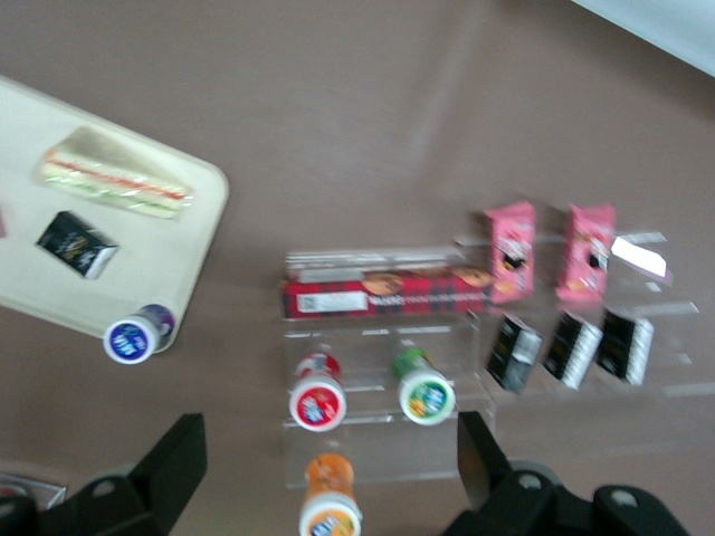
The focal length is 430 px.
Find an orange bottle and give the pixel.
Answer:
(330, 503)

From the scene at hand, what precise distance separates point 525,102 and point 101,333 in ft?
2.11

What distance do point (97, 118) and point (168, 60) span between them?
0.371ft

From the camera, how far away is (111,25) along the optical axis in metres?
0.51

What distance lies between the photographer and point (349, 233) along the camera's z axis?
1.897 ft

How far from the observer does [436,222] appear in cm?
58.6

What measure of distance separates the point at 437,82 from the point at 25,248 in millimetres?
571

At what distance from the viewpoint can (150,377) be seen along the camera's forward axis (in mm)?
588

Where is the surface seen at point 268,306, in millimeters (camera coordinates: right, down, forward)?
(-127, 52, 585)

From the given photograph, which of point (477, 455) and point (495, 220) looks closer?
point (477, 455)

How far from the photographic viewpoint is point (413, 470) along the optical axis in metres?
0.65

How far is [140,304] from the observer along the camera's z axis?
1.866 ft

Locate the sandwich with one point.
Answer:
(111, 184)

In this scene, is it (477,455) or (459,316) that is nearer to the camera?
(477,455)

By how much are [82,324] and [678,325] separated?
85.2 centimetres

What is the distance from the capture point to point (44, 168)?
530 millimetres

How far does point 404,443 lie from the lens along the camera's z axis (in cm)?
63.7

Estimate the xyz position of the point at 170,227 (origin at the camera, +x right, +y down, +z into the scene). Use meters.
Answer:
(-0.249, -0.054, 0.555)

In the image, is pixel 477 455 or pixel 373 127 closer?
pixel 477 455
